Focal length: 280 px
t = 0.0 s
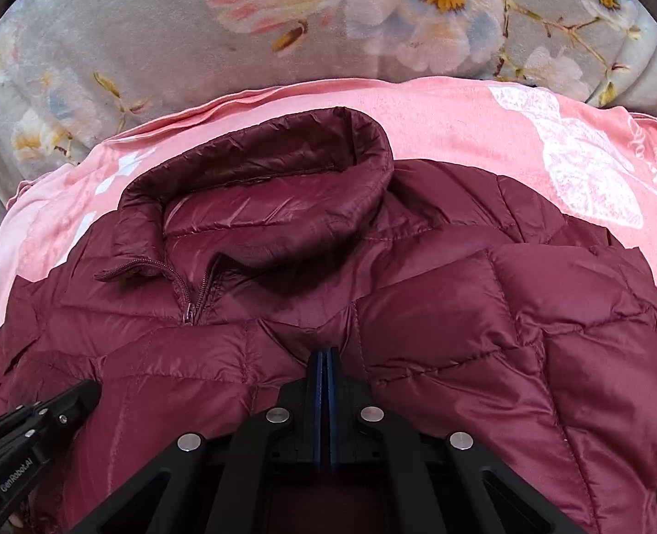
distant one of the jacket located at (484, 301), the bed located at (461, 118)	bed
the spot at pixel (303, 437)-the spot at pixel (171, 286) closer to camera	spot at pixel (303, 437)
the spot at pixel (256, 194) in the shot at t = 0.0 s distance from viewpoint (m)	0.203
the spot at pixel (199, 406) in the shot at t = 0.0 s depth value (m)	0.095
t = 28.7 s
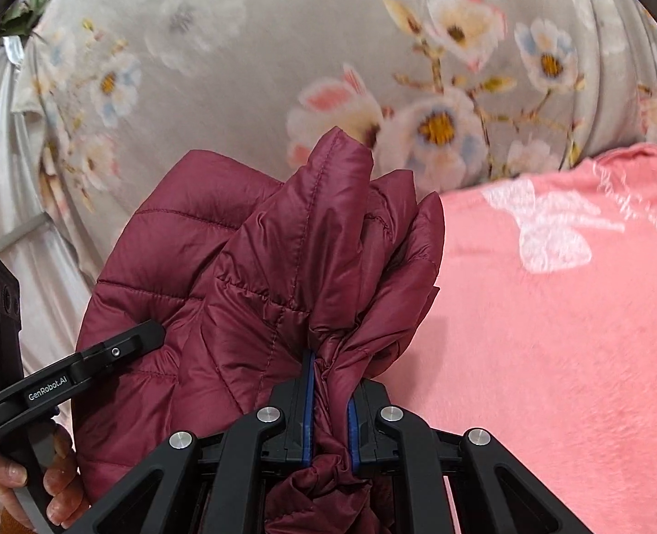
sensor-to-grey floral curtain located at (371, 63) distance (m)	0.356
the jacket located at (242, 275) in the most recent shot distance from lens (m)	0.123
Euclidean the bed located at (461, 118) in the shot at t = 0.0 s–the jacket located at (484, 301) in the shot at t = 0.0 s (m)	0.229
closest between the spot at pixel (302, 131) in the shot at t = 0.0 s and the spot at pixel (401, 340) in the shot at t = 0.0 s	spot at pixel (401, 340) in the shot at t = 0.0 s
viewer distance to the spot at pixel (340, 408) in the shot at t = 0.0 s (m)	0.077
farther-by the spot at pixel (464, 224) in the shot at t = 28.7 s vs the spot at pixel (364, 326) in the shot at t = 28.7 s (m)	0.310
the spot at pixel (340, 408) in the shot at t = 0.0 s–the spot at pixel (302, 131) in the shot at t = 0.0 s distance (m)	0.169
